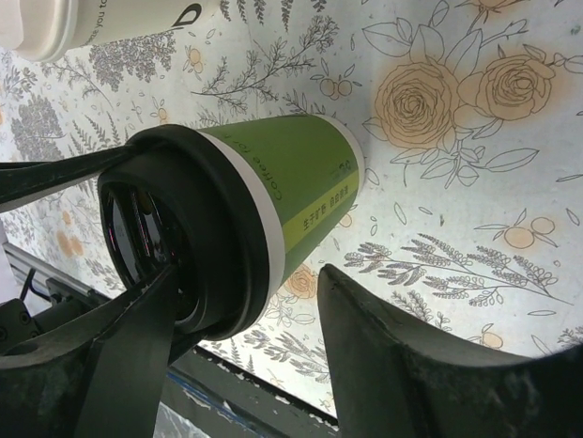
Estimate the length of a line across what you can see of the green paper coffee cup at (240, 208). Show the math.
True size: about 7.9 cm
Edges: (146, 129), (302, 260)
Apparent size = sqrt((302 - 146)^2 + (260 - 129)^2) = 204 px
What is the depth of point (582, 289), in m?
0.176
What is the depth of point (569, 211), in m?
0.169
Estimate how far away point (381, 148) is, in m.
0.214
